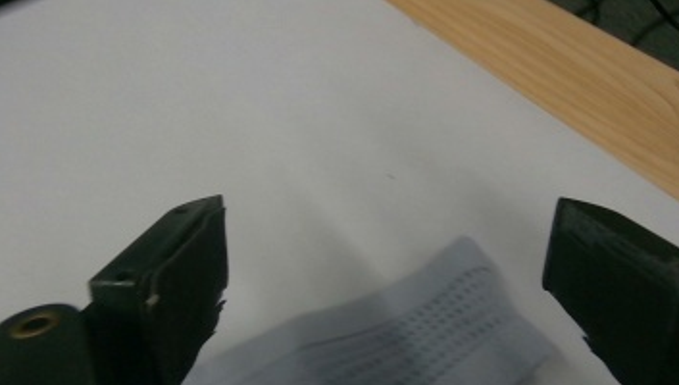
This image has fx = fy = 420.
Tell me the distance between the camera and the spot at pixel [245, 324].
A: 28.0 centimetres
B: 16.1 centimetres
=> B
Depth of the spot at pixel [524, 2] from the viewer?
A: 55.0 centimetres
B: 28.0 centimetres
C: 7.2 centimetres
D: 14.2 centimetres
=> B
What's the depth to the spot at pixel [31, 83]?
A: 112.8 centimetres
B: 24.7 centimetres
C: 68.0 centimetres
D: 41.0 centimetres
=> B
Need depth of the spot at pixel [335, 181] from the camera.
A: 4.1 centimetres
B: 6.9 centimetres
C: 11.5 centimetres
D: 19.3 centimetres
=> D
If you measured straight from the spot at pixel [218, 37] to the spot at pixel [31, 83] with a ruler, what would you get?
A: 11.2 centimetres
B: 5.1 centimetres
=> A
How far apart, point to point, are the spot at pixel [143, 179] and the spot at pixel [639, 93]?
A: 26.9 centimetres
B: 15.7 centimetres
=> A
